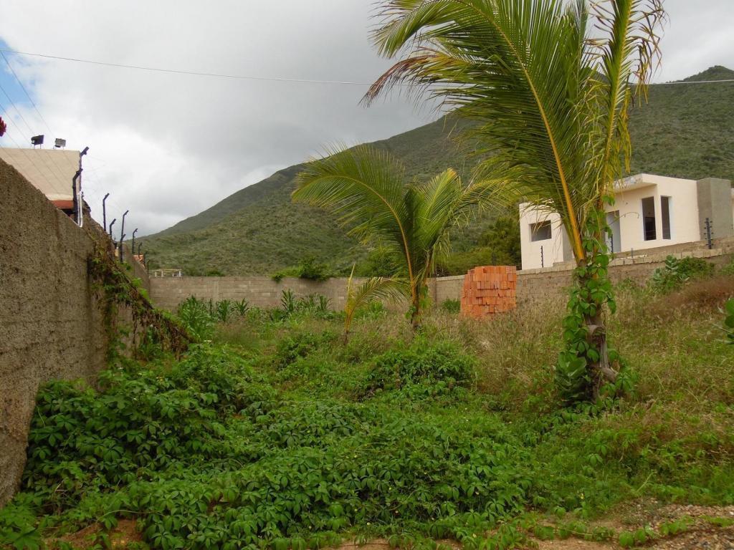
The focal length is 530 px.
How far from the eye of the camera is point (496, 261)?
2814 centimetres

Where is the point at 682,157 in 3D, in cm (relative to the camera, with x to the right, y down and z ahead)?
(1777, -661, 3011)

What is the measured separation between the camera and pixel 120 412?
3.51 meters

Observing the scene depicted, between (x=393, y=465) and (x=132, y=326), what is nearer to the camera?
(x=393, y=465)

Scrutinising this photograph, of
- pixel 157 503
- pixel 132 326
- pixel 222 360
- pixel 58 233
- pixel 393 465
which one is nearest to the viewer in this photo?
pixel 157 503

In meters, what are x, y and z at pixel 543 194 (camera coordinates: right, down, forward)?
(1.65, -0.75, 4.98)

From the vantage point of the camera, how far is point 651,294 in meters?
9.12

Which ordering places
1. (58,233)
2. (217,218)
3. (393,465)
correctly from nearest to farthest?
(393,465) → (58,233) → (217,218)

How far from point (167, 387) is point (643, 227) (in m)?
20.4

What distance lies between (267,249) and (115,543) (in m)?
31.8

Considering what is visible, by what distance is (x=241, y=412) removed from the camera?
4.70 metres

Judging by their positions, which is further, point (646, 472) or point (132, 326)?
point (132, 326)

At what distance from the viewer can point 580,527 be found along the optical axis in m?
2.81

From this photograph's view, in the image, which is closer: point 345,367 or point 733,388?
point 733,388

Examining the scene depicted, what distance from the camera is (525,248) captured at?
24.2m

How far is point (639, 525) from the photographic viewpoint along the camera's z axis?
113 inches

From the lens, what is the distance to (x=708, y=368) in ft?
15.7

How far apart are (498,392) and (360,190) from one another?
3379mm

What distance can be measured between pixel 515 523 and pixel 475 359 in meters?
3.72

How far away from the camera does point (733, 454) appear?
11.2 ft

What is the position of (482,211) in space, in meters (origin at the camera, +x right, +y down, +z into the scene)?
(1.64, -0.90, 7.58)

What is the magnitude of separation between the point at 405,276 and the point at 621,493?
207 inches

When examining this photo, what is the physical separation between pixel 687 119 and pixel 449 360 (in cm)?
3660
